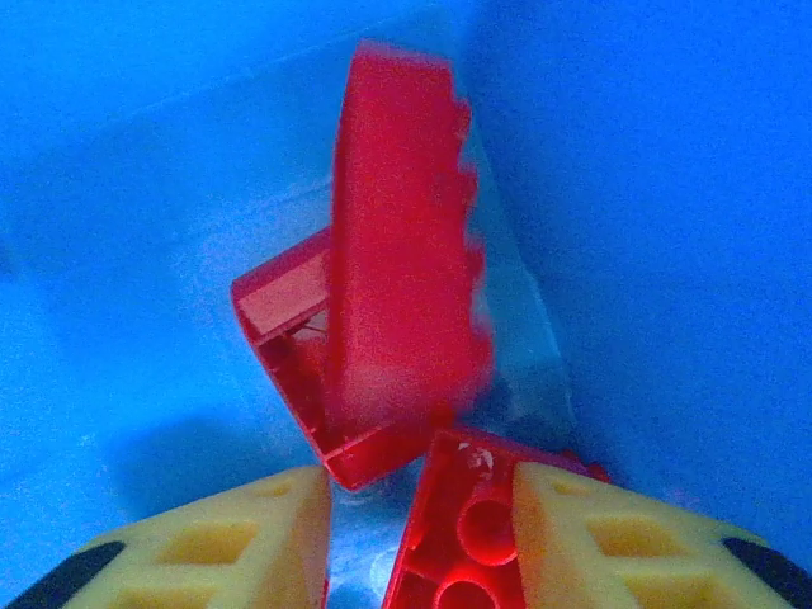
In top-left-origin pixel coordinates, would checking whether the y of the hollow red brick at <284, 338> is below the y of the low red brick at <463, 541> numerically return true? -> Yes.
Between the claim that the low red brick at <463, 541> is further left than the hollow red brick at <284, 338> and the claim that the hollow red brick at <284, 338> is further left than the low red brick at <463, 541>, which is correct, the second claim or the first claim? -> The second claim.
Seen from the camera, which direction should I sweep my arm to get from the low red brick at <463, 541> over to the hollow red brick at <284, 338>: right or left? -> Left.
